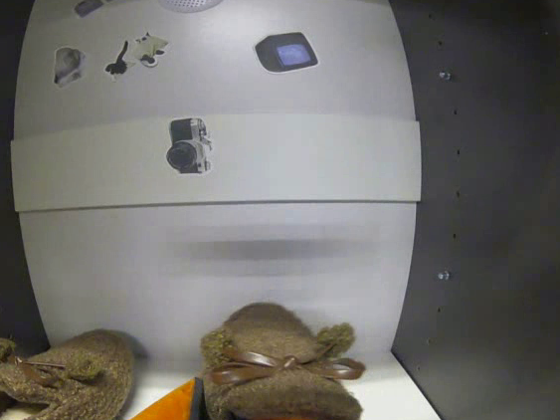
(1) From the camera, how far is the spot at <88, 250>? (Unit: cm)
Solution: About 22.1 cm
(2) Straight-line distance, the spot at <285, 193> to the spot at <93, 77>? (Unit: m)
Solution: About 0.187 m
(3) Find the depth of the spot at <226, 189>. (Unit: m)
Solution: About 0.229 m
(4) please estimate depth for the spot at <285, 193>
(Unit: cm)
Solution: About 23.4 cm
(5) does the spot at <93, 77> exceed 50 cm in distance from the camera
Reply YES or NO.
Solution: NO
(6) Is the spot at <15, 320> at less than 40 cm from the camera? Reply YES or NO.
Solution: YES
